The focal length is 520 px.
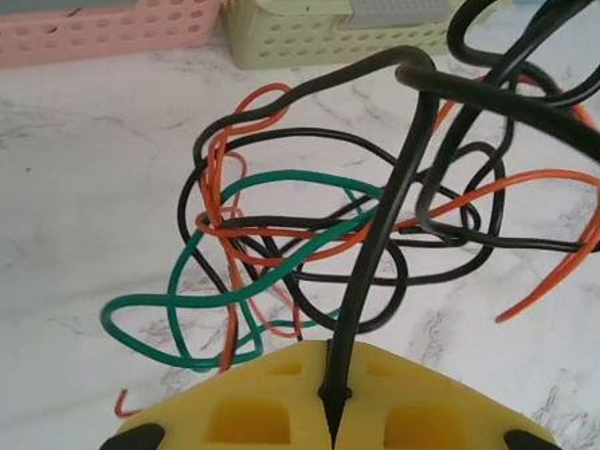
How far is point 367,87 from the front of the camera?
411mm

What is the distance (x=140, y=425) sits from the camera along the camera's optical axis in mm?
67

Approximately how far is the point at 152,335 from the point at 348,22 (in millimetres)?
228

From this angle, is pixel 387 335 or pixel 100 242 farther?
pixel 387 335

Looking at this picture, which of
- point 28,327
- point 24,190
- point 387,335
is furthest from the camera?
point 387,335

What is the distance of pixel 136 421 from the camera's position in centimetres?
6.8

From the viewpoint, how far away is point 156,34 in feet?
1.130

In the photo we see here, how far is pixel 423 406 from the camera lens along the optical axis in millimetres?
71

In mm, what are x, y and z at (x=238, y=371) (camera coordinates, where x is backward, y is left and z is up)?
(-80, 9, -22)

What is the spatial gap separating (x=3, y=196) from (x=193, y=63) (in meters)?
0.151

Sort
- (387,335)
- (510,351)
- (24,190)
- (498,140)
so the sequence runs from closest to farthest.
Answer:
(24,190), (387,335), (510,351), (498,140)

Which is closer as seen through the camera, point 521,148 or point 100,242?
point 100,242

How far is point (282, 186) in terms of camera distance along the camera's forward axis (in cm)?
36.2

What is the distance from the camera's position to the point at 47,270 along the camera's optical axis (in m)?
0.301

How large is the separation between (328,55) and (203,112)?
0.105m

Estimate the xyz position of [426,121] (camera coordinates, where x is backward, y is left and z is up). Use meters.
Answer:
(-0.076, -0.019, 0.015)

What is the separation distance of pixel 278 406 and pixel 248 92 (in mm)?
331

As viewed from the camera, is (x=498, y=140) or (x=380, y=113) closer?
(x=380, y=113)

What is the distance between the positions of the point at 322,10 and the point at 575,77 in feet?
1.025

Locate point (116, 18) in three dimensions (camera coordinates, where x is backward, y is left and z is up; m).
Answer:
(-0.310, 0.108, 0.122)

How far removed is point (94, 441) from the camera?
11.02 inches

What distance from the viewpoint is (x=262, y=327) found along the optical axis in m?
0.319

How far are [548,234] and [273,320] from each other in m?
0.242
